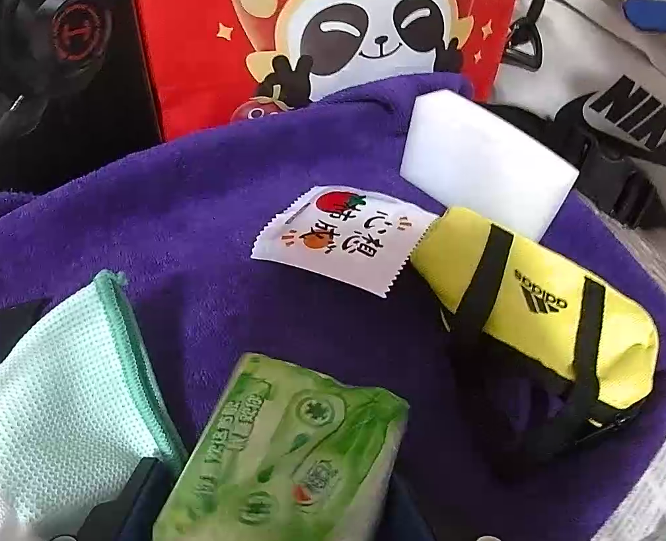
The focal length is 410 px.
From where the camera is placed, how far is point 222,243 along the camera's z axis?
0.173 metres

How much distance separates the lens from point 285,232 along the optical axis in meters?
0.173

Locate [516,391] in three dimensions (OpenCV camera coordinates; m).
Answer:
(0.071, 0.042, 0.139)

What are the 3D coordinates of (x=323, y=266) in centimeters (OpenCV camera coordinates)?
(-0.4, -0.1, 15.4)

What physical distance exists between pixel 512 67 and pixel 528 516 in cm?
28.2

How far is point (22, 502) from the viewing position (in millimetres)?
67

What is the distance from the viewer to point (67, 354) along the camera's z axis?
9.7 cm

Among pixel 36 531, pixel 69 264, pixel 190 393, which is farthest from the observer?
pixel 69 264

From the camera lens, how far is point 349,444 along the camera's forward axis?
0.321 ft

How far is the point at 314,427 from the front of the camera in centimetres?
10.0

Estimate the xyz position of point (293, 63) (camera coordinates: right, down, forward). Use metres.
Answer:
(-0.016, -0.104, 0.183)

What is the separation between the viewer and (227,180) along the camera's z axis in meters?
0.185

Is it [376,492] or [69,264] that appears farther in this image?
[69,264]

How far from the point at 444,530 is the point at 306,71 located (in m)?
0.198

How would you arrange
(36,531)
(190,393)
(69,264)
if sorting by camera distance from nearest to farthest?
(36,531) < (190,393) < (69,264)

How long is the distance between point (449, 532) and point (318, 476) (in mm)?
36

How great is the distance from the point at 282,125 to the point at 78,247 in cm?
11.0

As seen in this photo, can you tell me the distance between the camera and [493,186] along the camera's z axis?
182 millimetres

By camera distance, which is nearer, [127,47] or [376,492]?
[376,492]

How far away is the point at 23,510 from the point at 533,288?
0.605 ft

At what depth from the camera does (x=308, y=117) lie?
0.194 m

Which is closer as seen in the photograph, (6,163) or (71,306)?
(71,306)

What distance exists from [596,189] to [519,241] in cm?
15.4
